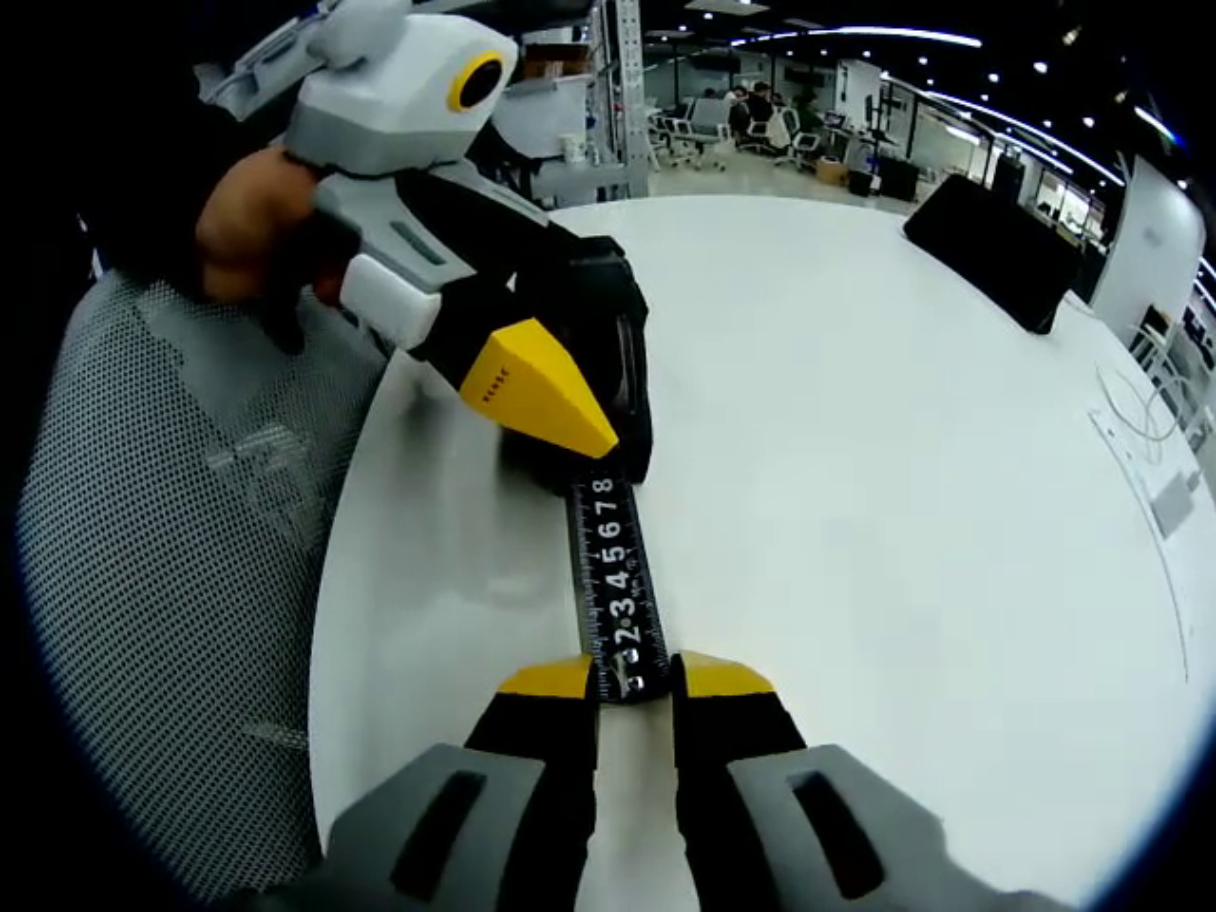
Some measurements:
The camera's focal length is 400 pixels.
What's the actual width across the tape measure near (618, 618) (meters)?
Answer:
0.025
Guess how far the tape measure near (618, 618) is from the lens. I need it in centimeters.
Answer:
12.1
